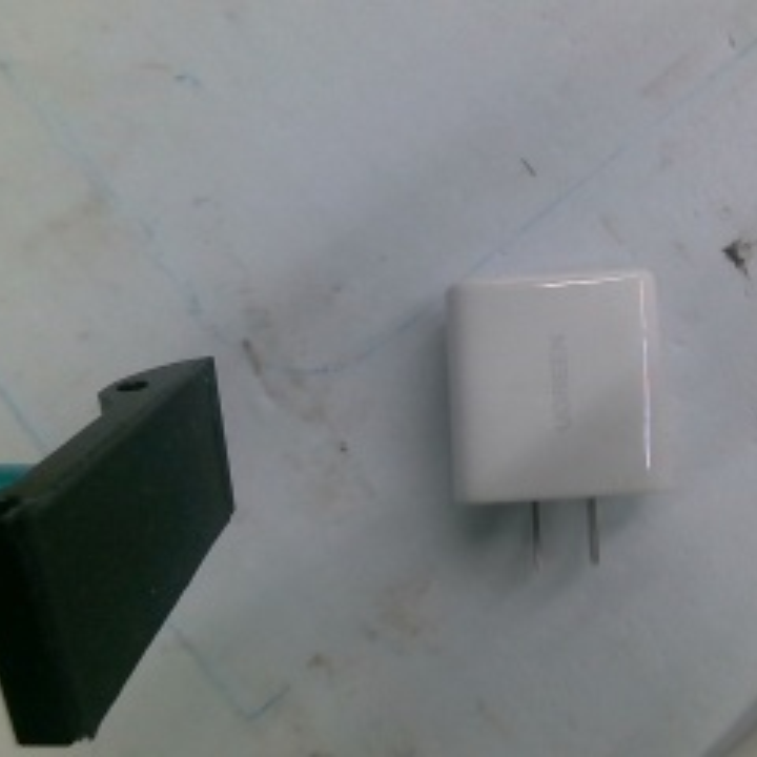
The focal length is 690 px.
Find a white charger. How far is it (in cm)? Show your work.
Pixel: (550, 335)
Endpoints: (453, 421), (658, 416)
Apparent span = √((658 − 453)² + (421 − 416)²) = 205 px
Actual span ≈ 4.3 cm
Depth = focal length × actual span / apparent span = 690 × 4.3 / 205 = 14.5 cm
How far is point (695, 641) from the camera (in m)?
0.164
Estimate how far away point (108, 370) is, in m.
0.176
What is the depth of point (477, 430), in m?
0.145
